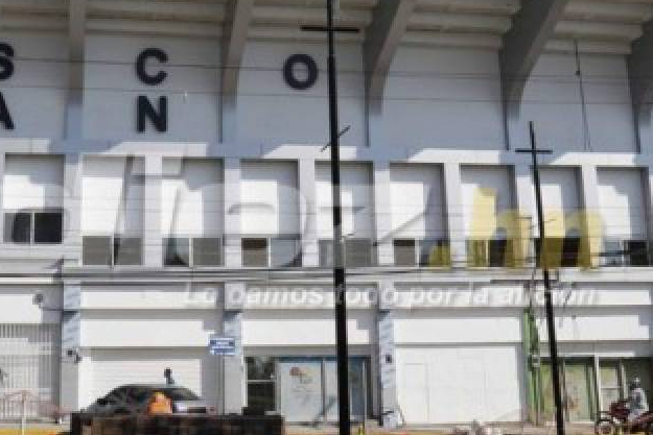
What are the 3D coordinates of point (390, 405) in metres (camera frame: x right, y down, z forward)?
(2.02, 6.11, 32.89)

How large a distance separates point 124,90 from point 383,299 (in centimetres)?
1122

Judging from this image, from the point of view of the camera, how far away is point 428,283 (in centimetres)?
3378

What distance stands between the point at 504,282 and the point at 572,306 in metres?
2.66

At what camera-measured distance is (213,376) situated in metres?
32.0

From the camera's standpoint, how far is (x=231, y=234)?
32.3 metres

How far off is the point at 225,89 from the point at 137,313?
8.10 meters

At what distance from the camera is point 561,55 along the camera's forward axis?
36.6 m

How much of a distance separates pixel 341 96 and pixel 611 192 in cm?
1036

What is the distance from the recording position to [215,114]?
109ft

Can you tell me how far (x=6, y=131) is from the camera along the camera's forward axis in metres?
31.2

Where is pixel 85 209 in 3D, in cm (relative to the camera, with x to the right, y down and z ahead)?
(-797, -25, 3163)

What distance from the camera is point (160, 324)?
3157 cm

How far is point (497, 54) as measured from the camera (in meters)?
36.0

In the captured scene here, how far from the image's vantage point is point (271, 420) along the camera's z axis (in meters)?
11.0

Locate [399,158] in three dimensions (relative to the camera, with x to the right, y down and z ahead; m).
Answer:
(2.50, -2.08, 34.18)

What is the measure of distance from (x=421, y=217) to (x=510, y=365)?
5.78 m

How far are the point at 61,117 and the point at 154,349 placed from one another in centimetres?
832
